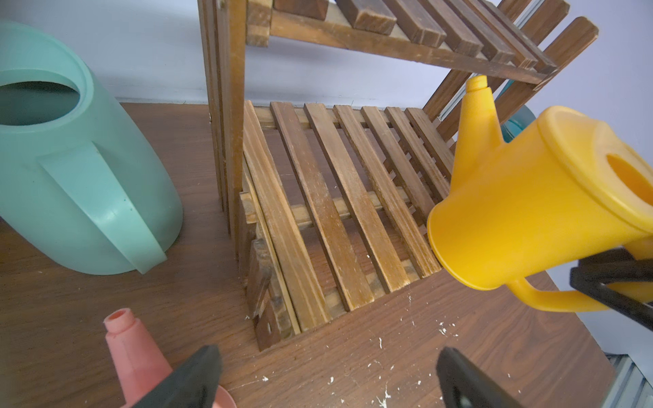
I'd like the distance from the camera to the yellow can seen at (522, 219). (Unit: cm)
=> Roughly 15.6 cm from the viewpoint.
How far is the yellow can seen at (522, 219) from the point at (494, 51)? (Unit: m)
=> About 0.112 m, straight-line.
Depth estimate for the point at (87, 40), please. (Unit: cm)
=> About 30.1 cm from the camera.
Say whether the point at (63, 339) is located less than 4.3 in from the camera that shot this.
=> no
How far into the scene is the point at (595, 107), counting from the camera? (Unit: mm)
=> Approximately 488 mm.
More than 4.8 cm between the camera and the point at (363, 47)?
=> yes
